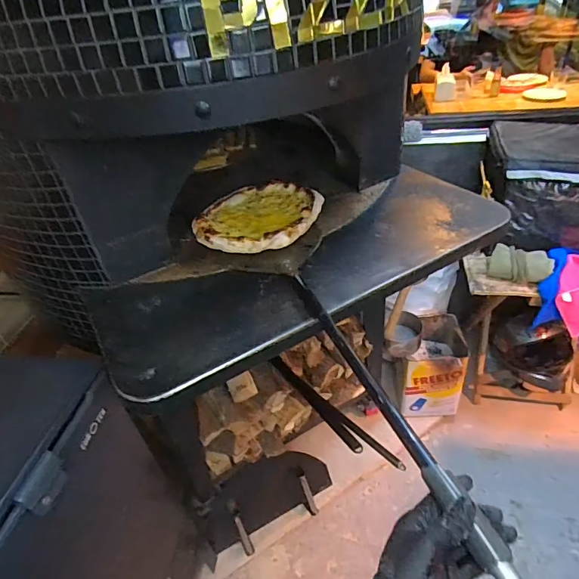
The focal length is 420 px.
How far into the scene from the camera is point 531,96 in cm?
219.3

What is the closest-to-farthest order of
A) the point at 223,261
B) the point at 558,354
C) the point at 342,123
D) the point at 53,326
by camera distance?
the point at 223,261
the point at 342,123
the point at 53,326
the point at 558,354

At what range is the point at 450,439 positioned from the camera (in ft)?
5.91

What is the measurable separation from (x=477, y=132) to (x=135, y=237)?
1.39m

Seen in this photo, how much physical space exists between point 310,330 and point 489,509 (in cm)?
33.5

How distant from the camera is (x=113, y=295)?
30.60 inches

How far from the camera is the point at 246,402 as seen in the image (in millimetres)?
1266

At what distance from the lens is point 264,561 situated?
1.41m

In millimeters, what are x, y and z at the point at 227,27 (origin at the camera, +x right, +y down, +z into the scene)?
(-71, -303, 485)

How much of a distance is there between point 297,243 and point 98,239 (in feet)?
1.19

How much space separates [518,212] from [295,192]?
841 mm

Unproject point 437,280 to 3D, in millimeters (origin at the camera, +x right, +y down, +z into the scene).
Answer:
(580, -34, 1645)

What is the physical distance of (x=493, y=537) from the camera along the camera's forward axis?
37.7 centimetres

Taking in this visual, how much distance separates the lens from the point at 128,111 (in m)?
0.53

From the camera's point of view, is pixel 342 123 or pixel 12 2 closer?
pixel 12 2

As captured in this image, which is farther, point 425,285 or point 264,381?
point 425,285

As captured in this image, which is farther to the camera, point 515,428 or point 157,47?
point 515,428

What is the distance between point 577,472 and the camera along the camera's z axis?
1.56 meters

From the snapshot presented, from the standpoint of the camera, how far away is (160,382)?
1.984 ft

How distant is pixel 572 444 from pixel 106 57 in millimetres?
1920

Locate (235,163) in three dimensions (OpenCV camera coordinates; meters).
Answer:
(-0.160, -0.373, 1.241)

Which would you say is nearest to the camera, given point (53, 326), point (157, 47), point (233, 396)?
point (157, 47)

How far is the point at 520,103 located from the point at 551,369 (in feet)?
4.76
